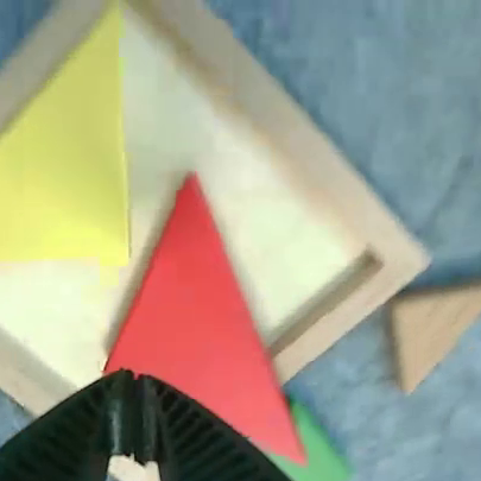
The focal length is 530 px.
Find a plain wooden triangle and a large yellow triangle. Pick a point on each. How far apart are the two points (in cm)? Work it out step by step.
Plain wooden triangle: at (430, 327), depth ≈ 16.2 cm
Large yellow triangle: at (56, 189), depth ≈ 14.6 cm
Difference in the image plane ≈ 11.6 cm
Depth difference = 16.2 − 14.6 = 1.6 cm
Straight-line distance = √(difference in the image plane² + depth difference²) = √(11.6² + 1.6²) = 11.7 cm
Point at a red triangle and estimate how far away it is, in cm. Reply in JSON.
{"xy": [191, 320], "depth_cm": 16.1}
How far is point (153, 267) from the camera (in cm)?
15.6
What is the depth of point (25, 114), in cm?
14.0
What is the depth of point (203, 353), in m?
0.165
